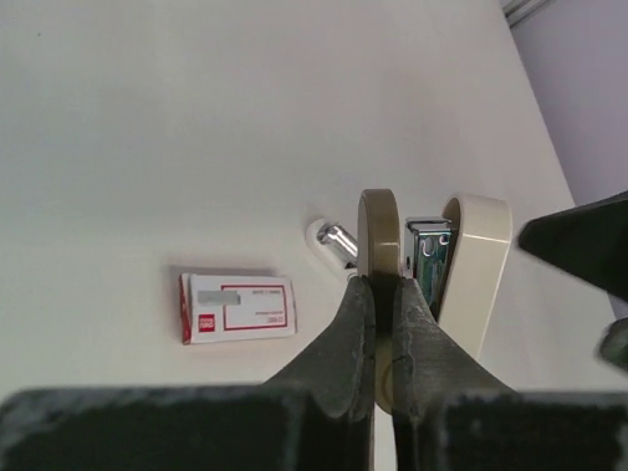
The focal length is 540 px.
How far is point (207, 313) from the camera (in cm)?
29.8
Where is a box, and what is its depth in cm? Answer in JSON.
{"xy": [238, 307], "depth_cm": 31.2}
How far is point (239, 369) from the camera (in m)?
0.31
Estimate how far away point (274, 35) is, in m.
0.44
